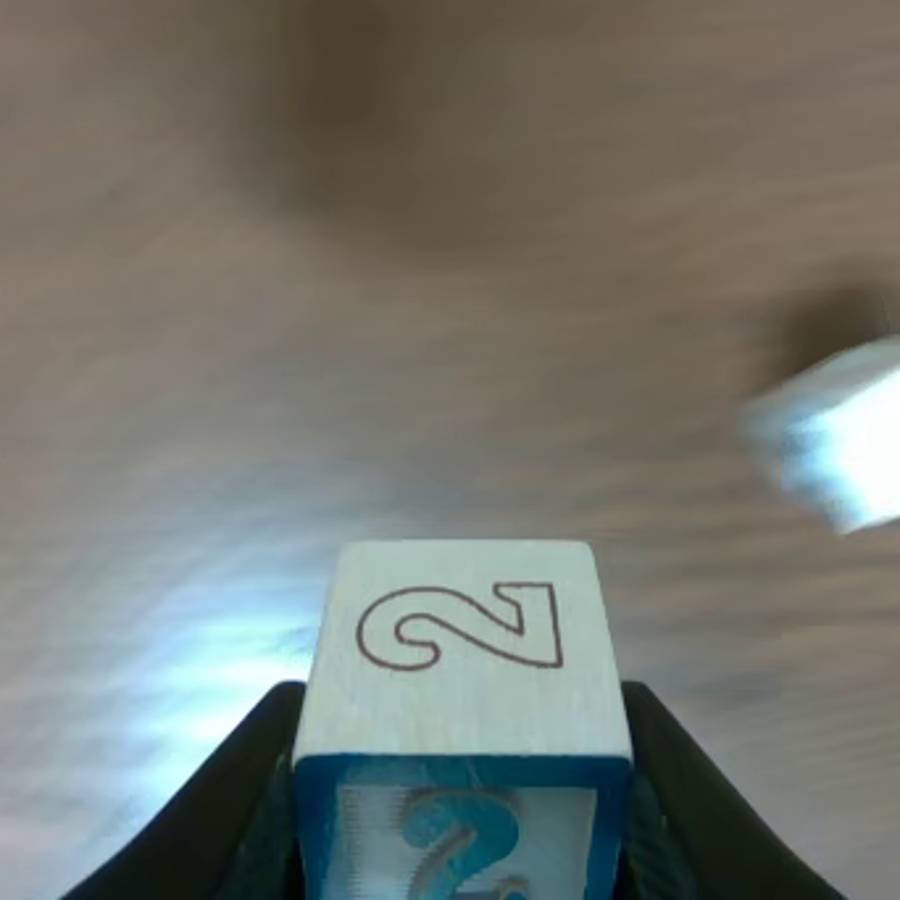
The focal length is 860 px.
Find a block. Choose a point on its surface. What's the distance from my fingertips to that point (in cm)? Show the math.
Where the fingertips would meet: at (443, 730), depth ≈ 9.5 cm
Block: at (464, 740), depth ≈ 7.4 cm
Forward = object depth − fingertip depth = 7.4 − 9.5 = -2.1 cm
Right of the fingertips ≈ 0.2 cm
Down from the fingertips ≈ -0.7 cm
Total distance = √(forward² + right² + down²) = √((-2.1)² + 0.2² + (-0.7)²) = 2.2 cm
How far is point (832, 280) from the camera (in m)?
0.212
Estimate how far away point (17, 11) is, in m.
0.185
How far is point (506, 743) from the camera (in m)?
0.074
